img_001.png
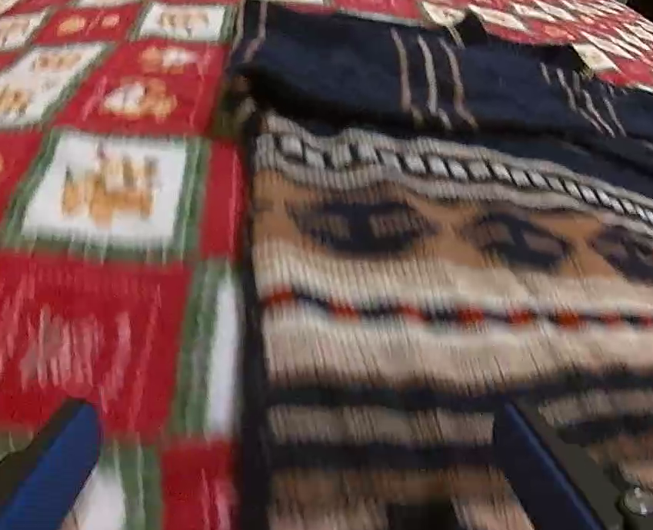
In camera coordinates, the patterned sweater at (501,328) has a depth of 0.166 m.
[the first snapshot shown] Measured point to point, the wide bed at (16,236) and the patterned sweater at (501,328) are 0.204 m apart.
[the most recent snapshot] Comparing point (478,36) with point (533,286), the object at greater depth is point (478,36).
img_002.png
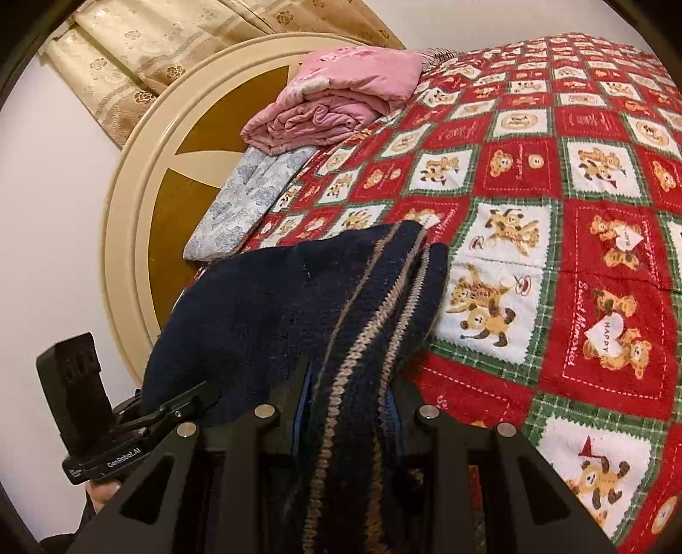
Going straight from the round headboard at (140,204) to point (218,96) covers 0.445 m.
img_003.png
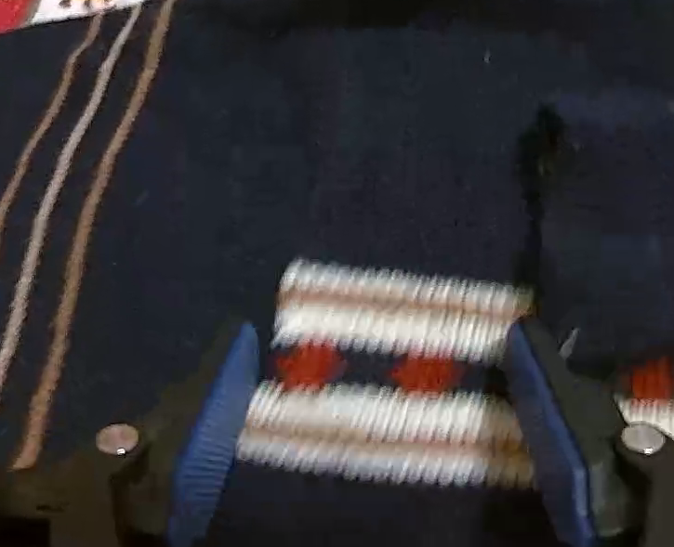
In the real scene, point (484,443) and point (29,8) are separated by 0.269 m, point to point.
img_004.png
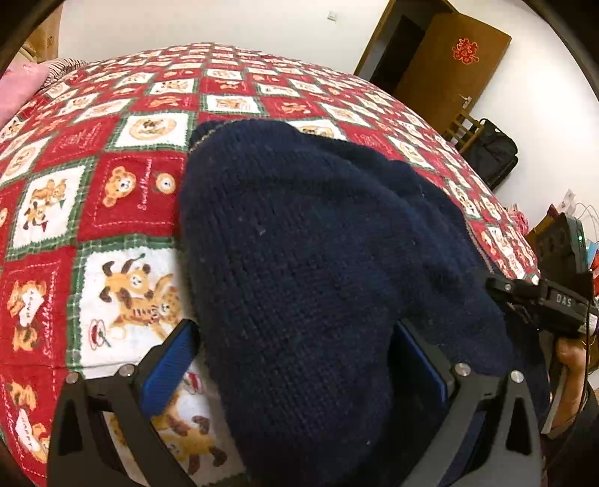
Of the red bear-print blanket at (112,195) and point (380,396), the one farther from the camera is the red bear-print blanket at (112,195).
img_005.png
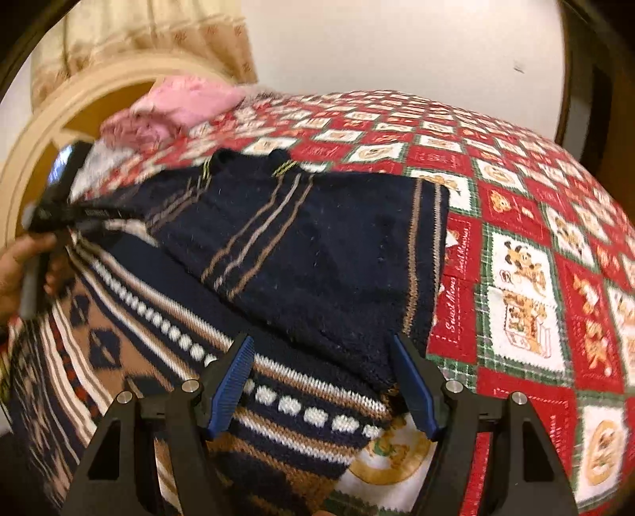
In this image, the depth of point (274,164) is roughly 0.271 m.
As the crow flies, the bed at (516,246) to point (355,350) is 0.187 m.
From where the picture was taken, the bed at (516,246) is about 0.171 m away.
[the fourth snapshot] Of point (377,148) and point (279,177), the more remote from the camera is point (377,148).
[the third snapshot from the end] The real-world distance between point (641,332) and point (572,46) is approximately 0.094 m.
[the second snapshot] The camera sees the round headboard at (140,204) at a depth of 0.584 m.
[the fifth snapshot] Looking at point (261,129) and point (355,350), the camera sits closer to point (355,350).
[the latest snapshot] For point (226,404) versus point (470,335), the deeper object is point (470,335).
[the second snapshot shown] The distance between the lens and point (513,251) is 0.159 m.
